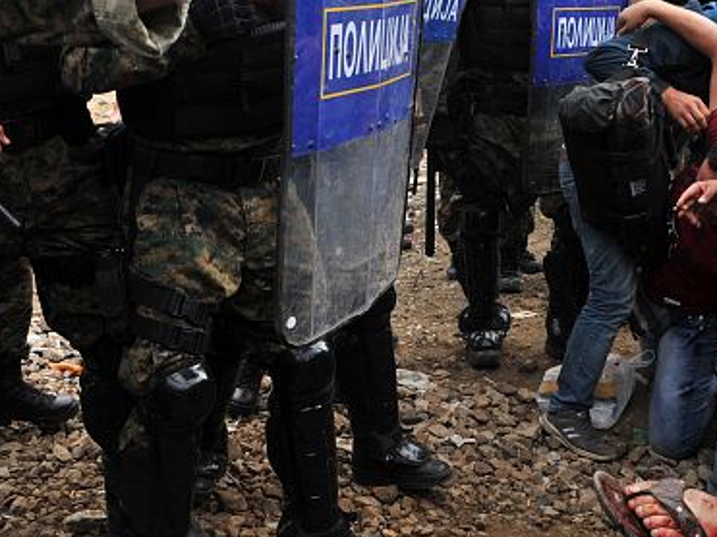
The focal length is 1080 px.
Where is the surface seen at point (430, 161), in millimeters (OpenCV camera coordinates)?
(309, -460, 4637)

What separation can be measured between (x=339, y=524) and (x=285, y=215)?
105 cm

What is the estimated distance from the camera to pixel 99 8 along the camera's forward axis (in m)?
1.89

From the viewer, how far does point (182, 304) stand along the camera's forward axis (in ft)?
8.45

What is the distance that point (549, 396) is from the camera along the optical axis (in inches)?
164

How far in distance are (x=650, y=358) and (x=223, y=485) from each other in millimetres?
1813

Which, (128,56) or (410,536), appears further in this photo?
(410,536)

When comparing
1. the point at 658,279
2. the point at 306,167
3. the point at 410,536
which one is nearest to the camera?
the point at 306,167

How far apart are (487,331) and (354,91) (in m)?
2.51

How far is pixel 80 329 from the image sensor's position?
3058 millimetres

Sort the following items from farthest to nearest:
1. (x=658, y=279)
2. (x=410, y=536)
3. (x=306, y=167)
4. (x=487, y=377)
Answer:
(x=487, y=377) > (x=658, y=279) > (x=410, y=536) > (x=306, y=167)

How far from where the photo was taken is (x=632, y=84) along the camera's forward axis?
3.60 metres

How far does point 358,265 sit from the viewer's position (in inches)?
105

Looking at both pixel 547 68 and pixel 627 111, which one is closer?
pixel 627 111

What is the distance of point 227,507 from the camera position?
3375 millimetres

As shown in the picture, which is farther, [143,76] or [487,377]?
[487,377]

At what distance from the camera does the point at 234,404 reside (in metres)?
4.03

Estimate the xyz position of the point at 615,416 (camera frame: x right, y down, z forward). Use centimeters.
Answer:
(96, 55, 401)

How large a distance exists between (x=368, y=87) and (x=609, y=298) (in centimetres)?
174

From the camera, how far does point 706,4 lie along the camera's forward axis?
179 inches

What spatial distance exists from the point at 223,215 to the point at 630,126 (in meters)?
1.58

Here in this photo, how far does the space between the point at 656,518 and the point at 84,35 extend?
1415 millimetres

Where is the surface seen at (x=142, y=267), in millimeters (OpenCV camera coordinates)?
(-511, -2, 2592)
